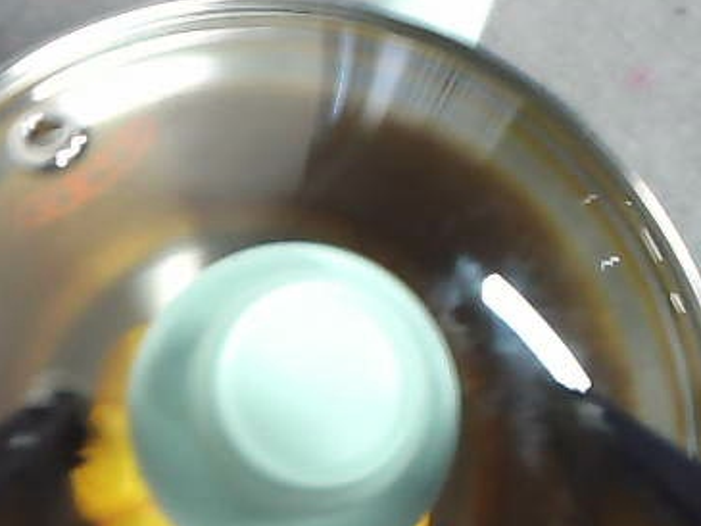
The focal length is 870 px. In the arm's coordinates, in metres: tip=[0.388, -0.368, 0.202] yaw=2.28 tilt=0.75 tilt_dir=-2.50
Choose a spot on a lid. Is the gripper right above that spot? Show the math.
Lid: pixel (210, 200)
Going straight down, the gripper lands at: (323, 415)
Offset right in the picture ≈ -0.019 m
Offset up in the picture ≈ 0.044 m
Picture right, in the arm's axes = (cos(yaw), sin(yaw)) = (cos(2.28), sin(2.28)) = (-0.651, 0.759)
Picture up, in the arm's axes = (-sin(yaw), cos(yaw)) = (-0.759, -0.651)
Move = offset right × picture right + offset up × picture up = -0.019 × (-0.651, 0.759) + 0.044 × (-0.759, -0.651) = (-0.021, -0.043) m
Goal = tip + move = (0.388, -0.368) + (-0.021, -0.043) = (0.367, -0.411) m
Length of the move = √((-0.021)² + (-0.043)²) = 0.048 m
Lined up (within 0.02 m)? 0.048 ≥ 0.02, so no
